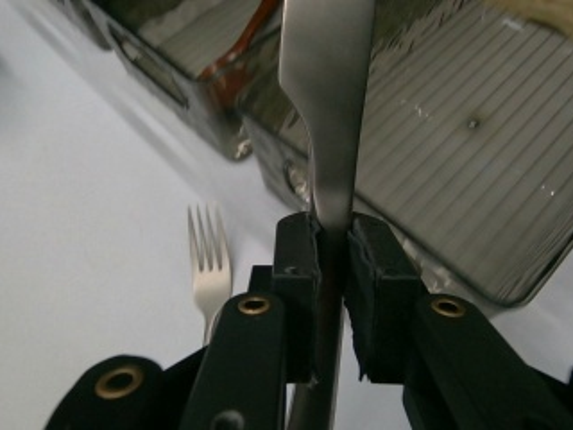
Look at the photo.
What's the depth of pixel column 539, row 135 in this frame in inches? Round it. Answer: Approximately 10in.
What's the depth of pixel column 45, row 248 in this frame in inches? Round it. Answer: Approximately 10in.
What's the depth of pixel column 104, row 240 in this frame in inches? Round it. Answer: Approximately 10in.
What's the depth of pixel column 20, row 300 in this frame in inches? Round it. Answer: Approximately 10in.
